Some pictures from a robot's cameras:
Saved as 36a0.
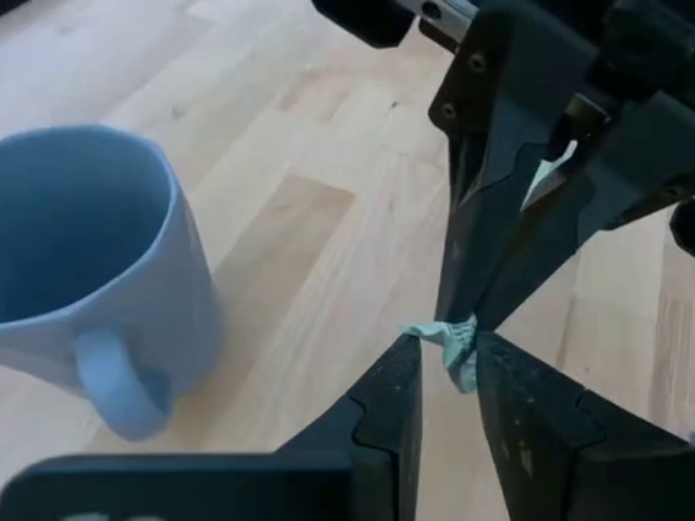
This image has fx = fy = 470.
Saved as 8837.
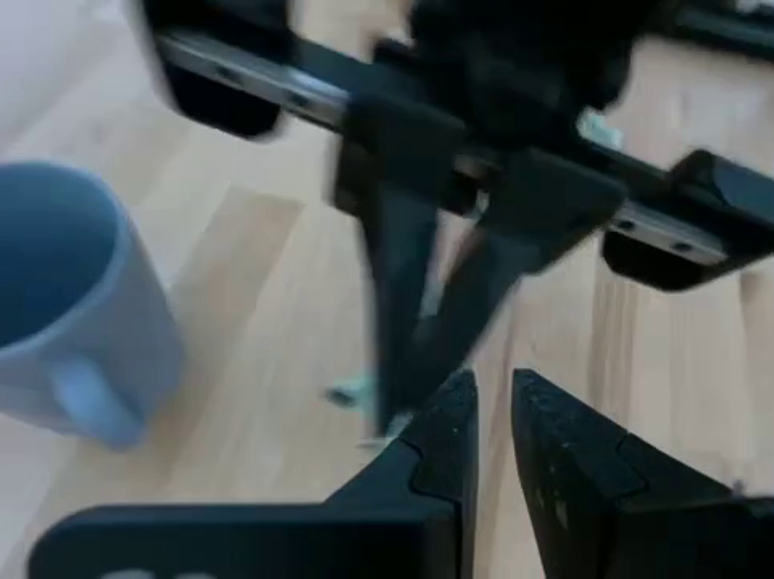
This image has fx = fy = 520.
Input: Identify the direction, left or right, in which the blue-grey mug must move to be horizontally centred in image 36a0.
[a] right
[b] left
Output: [a] right
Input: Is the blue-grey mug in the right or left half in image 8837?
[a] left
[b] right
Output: [a] left
